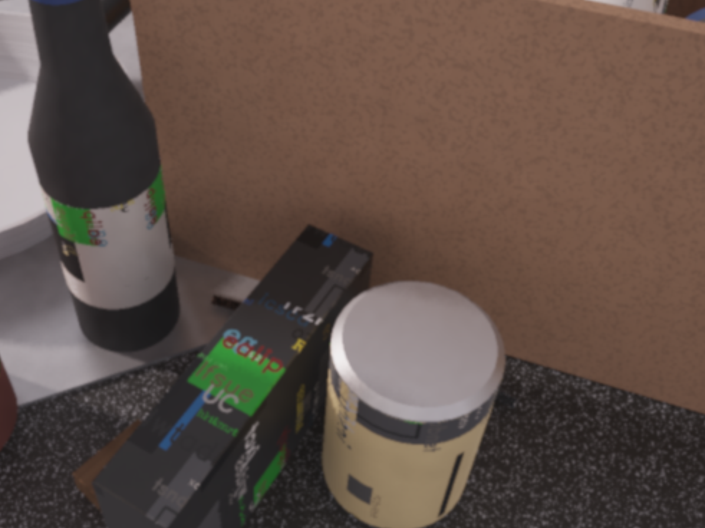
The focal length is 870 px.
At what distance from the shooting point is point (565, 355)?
0.488m

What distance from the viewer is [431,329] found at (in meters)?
0.376

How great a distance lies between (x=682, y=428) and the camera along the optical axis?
48.2 centimetres

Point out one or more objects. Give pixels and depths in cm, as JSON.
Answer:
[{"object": "can", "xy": [408, 402], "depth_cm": 35.1}, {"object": "box", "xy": [230, 419], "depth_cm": 36.5}, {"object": "bottle", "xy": [95, 152], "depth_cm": 37.9}]

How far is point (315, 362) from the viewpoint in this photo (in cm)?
42.2

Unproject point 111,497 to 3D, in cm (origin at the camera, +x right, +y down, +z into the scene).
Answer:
(-9.7, 9.4, 34.1)

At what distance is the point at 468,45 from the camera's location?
367 mm

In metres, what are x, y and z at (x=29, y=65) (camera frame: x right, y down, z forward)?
(-0.241, -0.148, 0.632)

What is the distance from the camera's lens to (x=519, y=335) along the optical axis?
488 mm

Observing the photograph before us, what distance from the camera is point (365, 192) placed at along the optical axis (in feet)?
1.466

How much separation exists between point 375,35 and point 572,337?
0.201 m

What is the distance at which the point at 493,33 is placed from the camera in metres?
0.360
